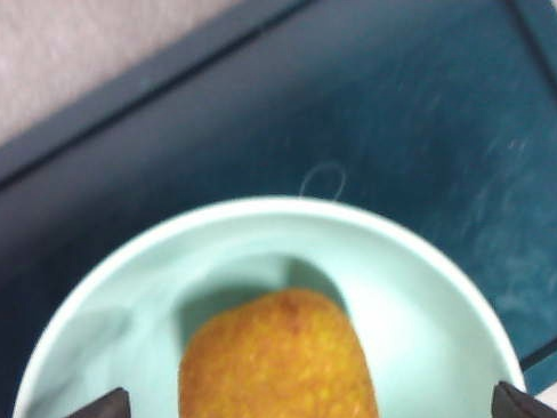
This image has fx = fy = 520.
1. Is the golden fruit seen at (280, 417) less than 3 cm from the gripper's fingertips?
Yes.
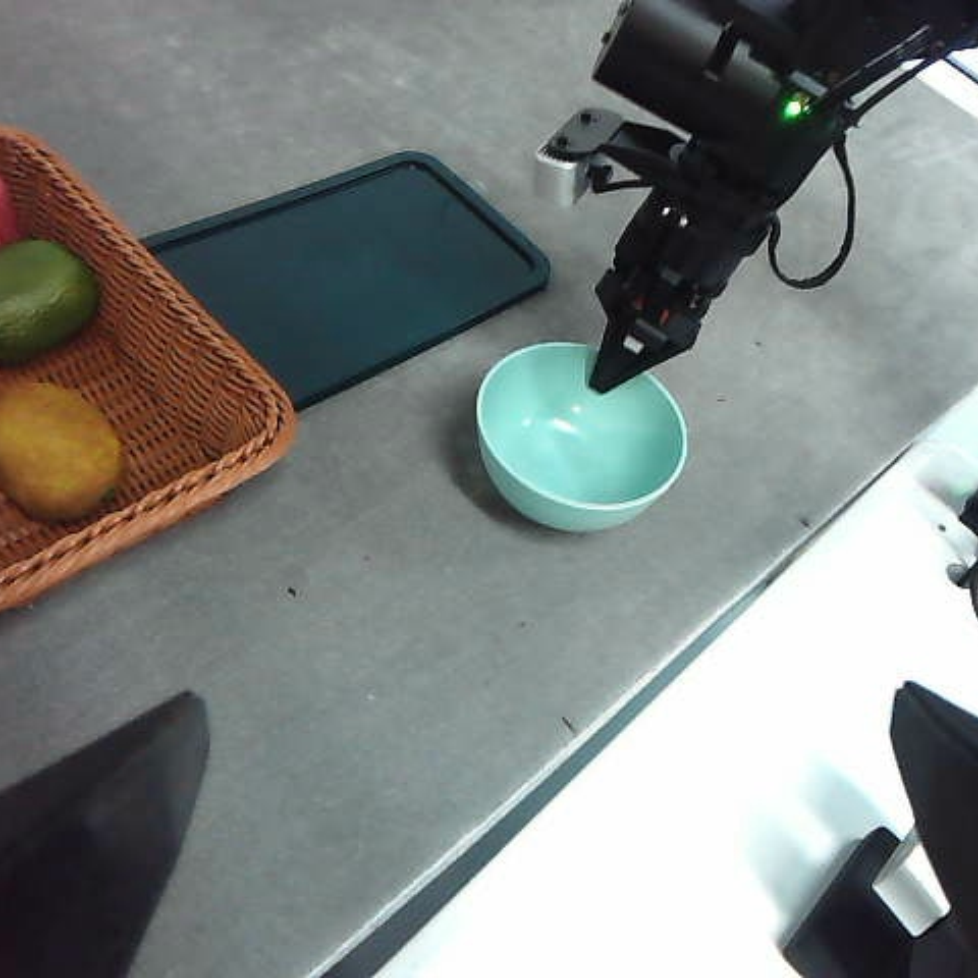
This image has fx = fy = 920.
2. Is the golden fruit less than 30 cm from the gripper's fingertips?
No.
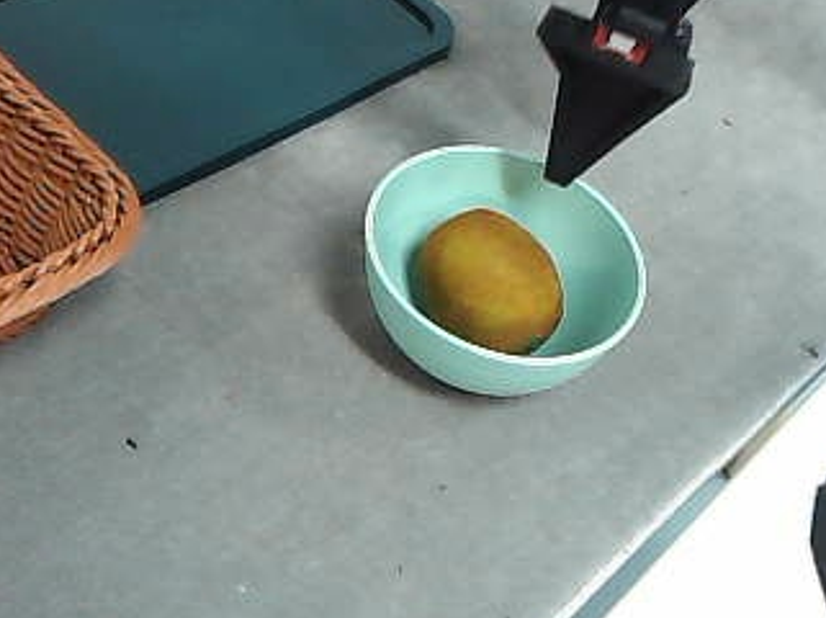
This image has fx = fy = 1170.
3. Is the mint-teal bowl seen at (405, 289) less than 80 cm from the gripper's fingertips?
Yes.
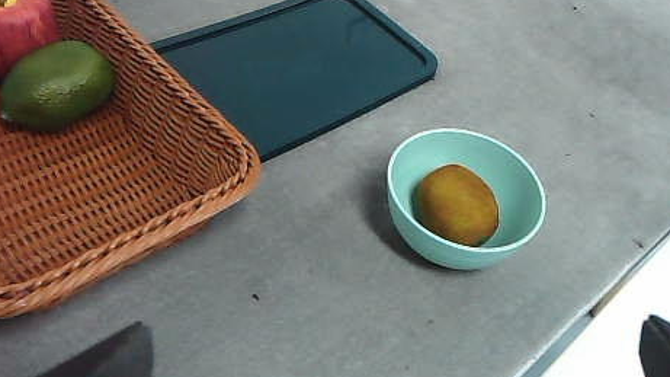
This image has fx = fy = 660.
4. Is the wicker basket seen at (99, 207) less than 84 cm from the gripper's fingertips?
Yes.
